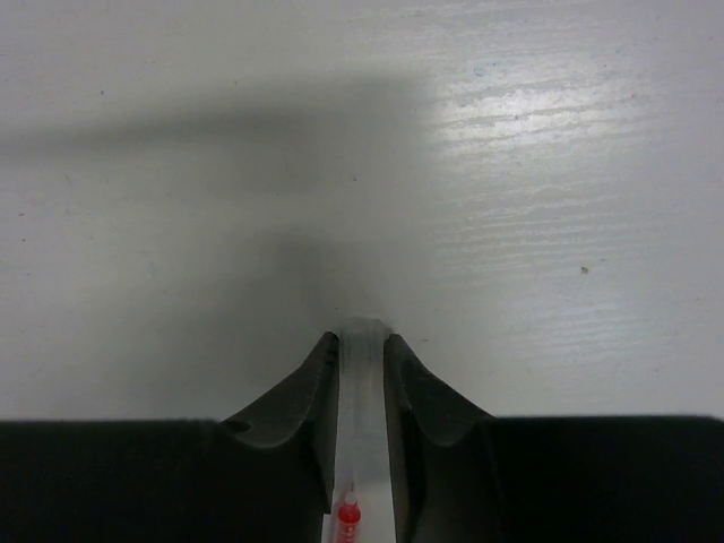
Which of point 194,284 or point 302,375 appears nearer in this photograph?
point 302,375

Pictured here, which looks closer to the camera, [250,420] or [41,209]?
[250,420]

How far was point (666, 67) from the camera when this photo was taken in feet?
0.409

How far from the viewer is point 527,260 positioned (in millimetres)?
142

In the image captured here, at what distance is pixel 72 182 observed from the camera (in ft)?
0.457

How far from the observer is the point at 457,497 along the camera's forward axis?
1.65 inches

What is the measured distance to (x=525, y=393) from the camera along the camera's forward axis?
15.5 cm

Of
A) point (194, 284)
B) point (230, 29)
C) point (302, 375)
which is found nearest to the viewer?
point (302, 375)

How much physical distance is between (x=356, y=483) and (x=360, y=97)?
0.136 meters

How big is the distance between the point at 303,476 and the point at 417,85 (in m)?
0.110

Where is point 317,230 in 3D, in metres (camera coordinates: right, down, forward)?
(-0.016, -0.014, 0.141)

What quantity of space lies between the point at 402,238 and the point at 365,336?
36mm

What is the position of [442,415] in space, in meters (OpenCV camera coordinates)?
(0.013, 0.025, 0.080)

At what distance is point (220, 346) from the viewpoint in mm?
154

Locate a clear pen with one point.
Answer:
(364, 390)

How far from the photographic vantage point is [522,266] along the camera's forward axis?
14.2 cm

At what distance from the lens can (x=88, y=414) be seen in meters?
0.163

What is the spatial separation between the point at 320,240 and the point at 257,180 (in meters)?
0.027
